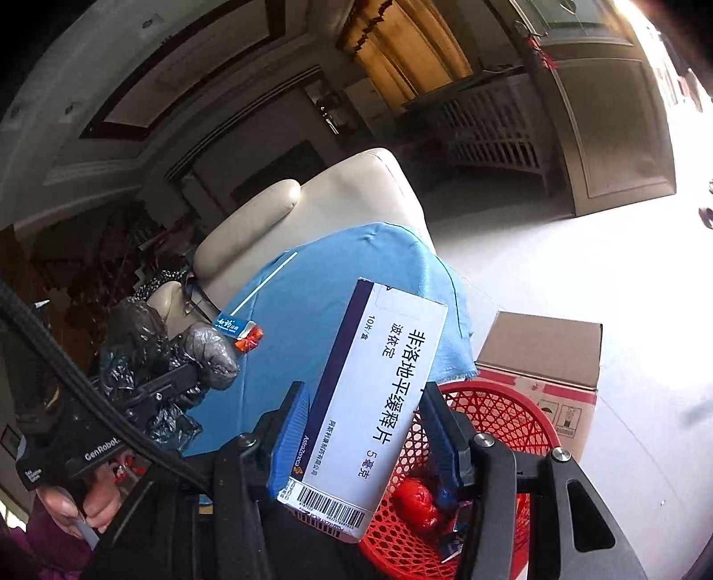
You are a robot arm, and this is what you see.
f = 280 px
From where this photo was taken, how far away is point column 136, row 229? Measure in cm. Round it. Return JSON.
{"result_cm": 324}
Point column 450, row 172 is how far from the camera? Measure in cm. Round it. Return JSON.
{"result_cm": 243}
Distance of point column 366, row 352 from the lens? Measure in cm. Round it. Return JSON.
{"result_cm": 12}
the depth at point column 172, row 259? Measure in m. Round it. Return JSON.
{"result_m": 2.73}
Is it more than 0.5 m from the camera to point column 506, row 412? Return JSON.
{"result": false}
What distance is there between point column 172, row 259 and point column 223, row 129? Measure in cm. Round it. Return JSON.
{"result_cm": 255}
